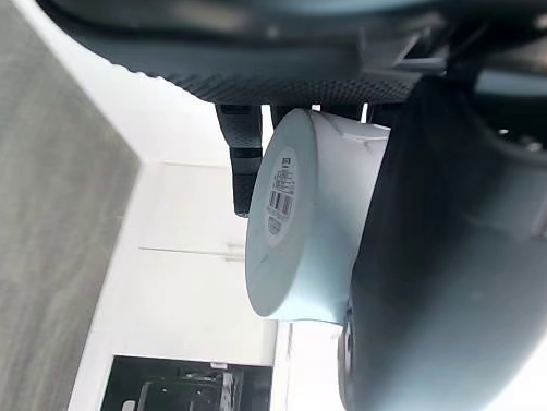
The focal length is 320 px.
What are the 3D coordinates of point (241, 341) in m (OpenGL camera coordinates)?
(-0.120, -0.538, -1.311)

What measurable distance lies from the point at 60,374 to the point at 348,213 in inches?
61.79

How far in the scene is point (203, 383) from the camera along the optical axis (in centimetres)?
125.2

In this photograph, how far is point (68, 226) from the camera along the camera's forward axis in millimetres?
1272

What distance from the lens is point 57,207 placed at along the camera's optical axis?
121.0 centimetres

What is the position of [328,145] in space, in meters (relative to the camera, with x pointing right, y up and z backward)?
(0.013, 0.014, -0.076)

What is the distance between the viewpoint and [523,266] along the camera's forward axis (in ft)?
0.138

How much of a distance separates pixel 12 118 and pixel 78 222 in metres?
0.445

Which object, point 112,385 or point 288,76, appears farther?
point 112,385

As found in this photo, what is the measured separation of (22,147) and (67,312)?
0.622m

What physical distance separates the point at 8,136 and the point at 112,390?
945 millimetres

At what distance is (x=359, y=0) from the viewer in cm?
4.3

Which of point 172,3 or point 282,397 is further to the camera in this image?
point 282,397

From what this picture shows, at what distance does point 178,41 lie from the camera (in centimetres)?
5.3

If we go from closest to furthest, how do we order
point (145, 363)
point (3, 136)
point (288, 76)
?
point (288, 76)
point (3, 136)
point (145, 363)

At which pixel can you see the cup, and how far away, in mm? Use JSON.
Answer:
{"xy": [308, 227], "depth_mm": 73}

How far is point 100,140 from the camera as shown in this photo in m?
1.410

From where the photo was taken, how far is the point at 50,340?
1232 millimetres
